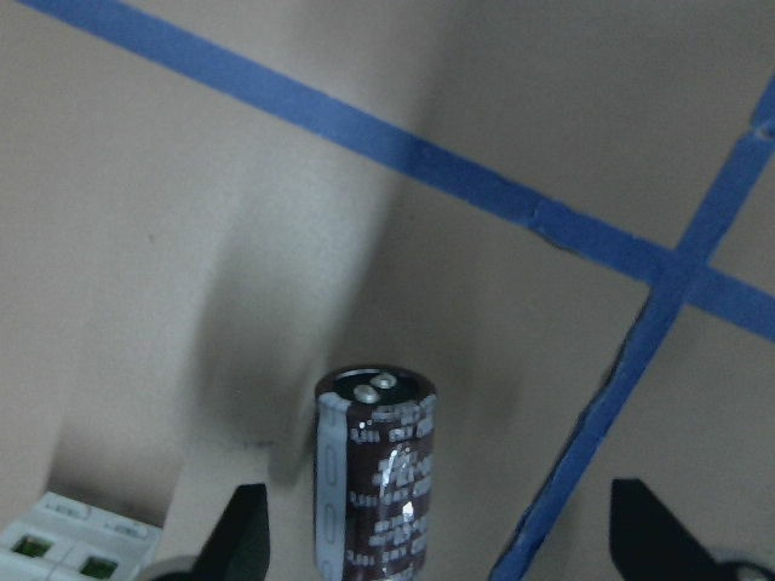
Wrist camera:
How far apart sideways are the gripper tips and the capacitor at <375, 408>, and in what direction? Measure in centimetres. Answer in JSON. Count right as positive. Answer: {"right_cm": -1.6}
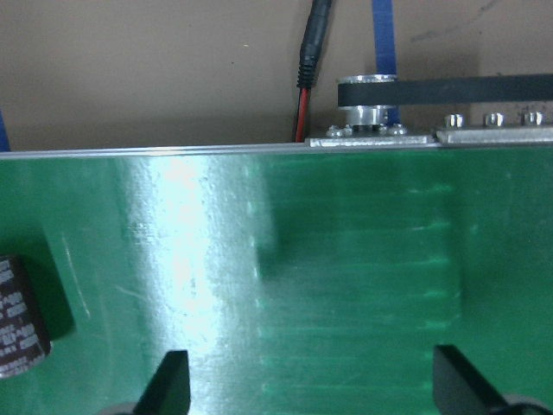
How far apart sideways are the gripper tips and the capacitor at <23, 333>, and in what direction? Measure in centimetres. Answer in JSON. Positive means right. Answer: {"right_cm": -13.7}
